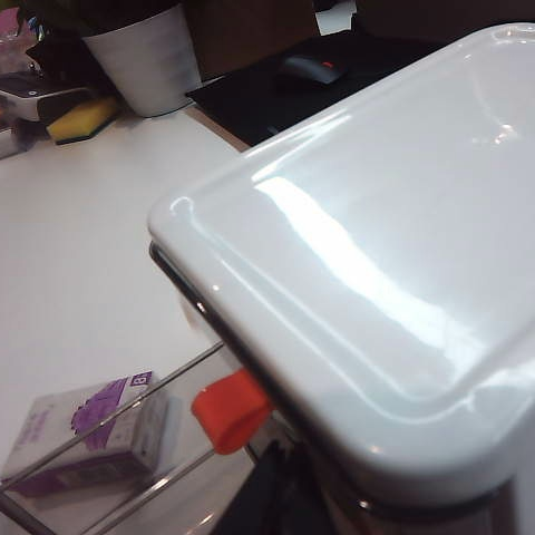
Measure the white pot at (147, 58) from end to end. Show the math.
True size ≈ 13.0 cm
Edge pixels: (112, 80), (193, 51)
Size in pixels = √((193 − 112)² + (80 − 51)²) = 86 px
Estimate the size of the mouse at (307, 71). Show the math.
True size ≈ 9.2 cm
Edge pixels: (276, 71), (346, 71)
Size in pixels = 346 − 276 = 70 px
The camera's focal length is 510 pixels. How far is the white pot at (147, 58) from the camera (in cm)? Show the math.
Distance = focal length × true size ÷ size in pixels = 510 × 13.0 ÷ 86 = 77.1 cm
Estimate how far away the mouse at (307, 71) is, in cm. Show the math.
Distance = focal length × true size ÷ size in pixels = 510 × 9.2 ÷ 70 = 67.0 cm
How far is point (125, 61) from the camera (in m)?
0.748
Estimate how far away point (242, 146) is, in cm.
61.0
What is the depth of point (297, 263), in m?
0.114
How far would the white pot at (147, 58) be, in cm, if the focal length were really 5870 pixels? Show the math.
Distance = focal length × true size ÷ size in pixels = 5870 × 13.0 ÷ 86 = 887.3 cm
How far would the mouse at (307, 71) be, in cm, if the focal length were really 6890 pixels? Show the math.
Distance = focal length × true size ÷ size in pixels = 6890 × 9.2 ÷ 70 = 905.5 cm
